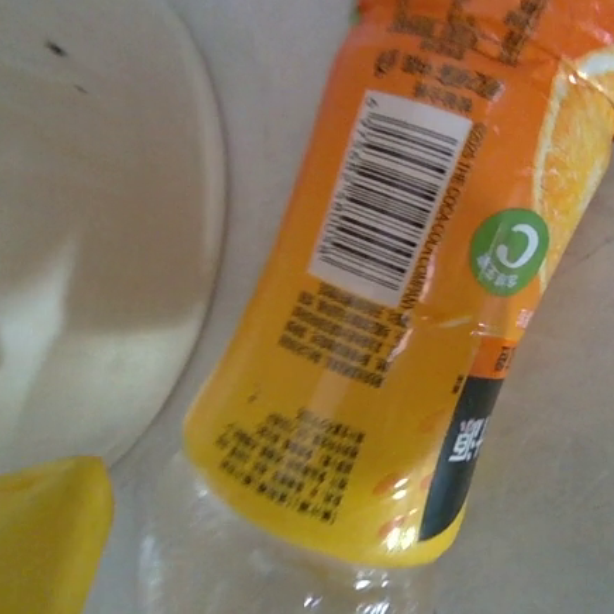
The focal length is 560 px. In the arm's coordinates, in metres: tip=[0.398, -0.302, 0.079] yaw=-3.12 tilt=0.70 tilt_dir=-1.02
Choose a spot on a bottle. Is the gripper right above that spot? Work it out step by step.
Bottle: at (441, 248)
Where the gripper would land: (367, 487)
Offset right in the image: about 0.015 m
Offset up in the image: about 0.039 m
Image right, in the arm's axes = (cos(yaw), sin(yaw)) = (cos(-3.12), sin(-3.12)) = (-1.000, -0.022)
Image up, in the arm's axes = (-sin(yaw), cos(yaw)) = (0.022, -1.000)
Move = offset right * image right + offset up * image up = 0.015 * (-1.000, -0.022) + 0.039 * (0.022, -1.000) = (-0.014, -0.039) m
Goal = tip + move = (0.398, -0.302) + (-0.014, -0.039) = (0.384, -0.341) m
Distance to move = sqrt((-0.014)^2 + (-0.039)^2) = 0.041 m
Lined up (within 0.02 m)? 0.041 >= 0.02, so no
